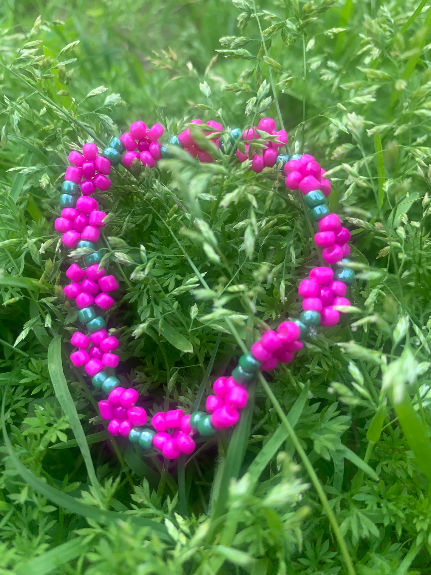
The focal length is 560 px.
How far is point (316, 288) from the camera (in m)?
0.114
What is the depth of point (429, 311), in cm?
12.1
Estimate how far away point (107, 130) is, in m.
0.129
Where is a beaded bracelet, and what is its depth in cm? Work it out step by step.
Location: (103, 283)
Edges: (140, 444), (236, 129)
Size in pixels = sqrt((236 - 140)^2 + (444 - 129)^2) = 329 px
Real size: about 7.0 cm
Distance = focal length * real size / size in pixels = 560 * 7.0 / 329 = 11.9 cm
